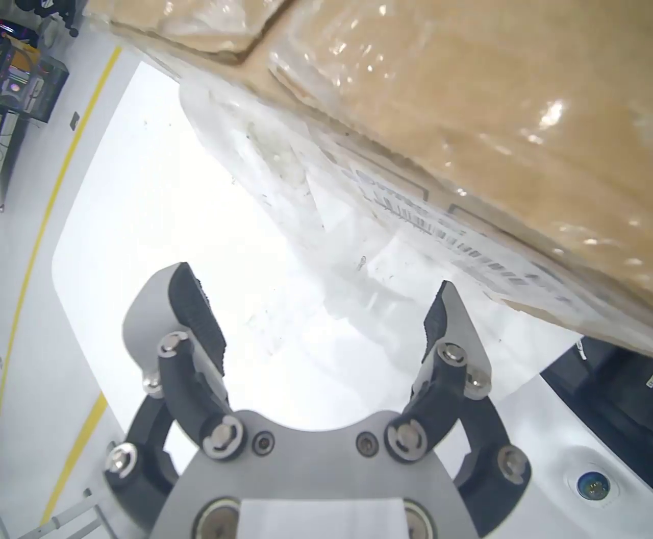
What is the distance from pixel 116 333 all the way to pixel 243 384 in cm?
23.9

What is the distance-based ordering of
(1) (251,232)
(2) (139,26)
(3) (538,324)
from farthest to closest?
(1) (251,232) → (3) (538,324) → (2) (139,26)

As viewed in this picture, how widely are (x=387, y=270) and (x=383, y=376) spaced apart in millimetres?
90

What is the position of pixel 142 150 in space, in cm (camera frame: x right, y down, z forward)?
(-24.2, -16.7, 32.3)

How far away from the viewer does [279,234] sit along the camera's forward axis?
0.24 meters

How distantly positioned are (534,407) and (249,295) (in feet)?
1.66

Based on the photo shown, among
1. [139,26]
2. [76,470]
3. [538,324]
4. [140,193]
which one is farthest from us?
[76,470]

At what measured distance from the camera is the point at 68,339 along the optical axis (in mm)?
1525

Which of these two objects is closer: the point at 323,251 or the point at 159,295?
the point at 159,295

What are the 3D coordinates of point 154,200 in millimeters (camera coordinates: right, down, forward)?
(-214, -94, 313)

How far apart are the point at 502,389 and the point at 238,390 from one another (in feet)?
0.80

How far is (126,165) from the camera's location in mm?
337

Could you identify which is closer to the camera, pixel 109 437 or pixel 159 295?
pixel 159 295

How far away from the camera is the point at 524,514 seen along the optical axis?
0.39 meters

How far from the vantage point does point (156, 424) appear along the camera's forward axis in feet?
0.23

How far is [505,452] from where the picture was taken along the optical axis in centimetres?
6.2

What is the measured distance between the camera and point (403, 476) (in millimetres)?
52

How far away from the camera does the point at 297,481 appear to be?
5.2 cm

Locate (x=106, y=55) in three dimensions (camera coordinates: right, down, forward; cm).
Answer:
(-137.1, -140.7, 141.1)

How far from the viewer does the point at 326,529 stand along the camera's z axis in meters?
0.04

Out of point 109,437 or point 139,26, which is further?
point 109,437

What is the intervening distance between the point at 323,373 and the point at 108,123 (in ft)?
6.45

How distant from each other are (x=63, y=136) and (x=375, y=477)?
8.569ft
